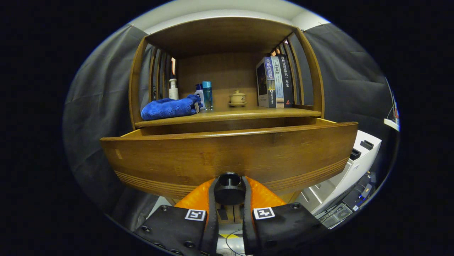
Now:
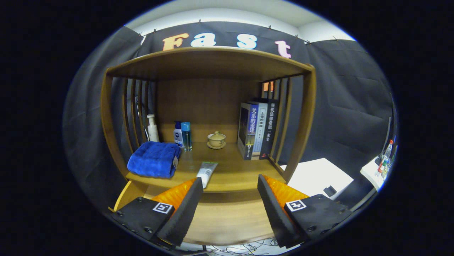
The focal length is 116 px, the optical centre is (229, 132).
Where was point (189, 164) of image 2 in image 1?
[211, 113]
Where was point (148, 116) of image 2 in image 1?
[170, 80]
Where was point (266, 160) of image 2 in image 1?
[292, 107]
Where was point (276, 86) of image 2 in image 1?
[281, 49]
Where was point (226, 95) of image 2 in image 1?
[241, 63]
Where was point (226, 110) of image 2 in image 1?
[243, 75]
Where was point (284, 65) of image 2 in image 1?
[278, 25]
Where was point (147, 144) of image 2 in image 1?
[168, 100]
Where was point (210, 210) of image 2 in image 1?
hidden
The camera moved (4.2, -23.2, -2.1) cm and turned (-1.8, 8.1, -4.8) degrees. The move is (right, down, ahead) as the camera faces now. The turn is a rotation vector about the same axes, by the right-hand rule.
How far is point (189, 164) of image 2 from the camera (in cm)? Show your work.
In image 1: (211, 113)
Lens distortion: too large to triangulate
Depth by eye ≈ 39.4 cm
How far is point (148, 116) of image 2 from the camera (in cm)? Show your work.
In image 1: (170, 80)
Lens distortion: too large to triangulate
Depth by eye ≈ 40.7 cm
